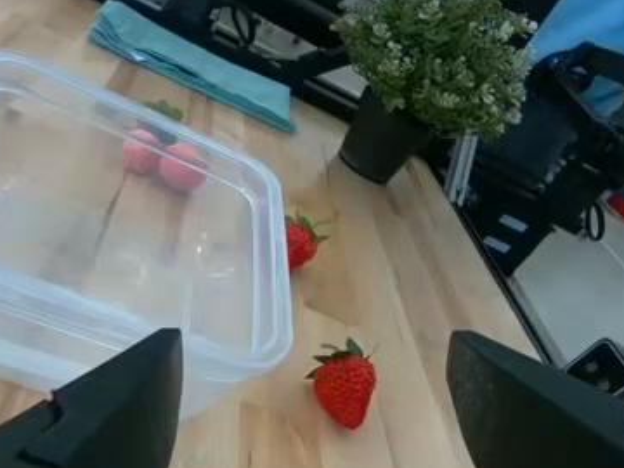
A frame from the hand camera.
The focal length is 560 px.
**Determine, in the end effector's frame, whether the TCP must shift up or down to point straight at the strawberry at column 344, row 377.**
down

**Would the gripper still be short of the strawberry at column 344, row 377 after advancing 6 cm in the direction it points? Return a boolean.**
true

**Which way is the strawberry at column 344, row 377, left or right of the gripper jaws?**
right

